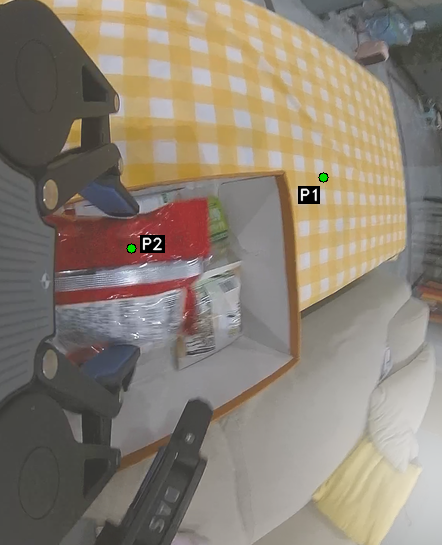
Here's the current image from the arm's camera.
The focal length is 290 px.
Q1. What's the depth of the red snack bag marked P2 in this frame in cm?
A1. 13.3

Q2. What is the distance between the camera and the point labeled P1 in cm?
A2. 48.6

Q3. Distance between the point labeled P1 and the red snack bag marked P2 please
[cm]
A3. 45.1

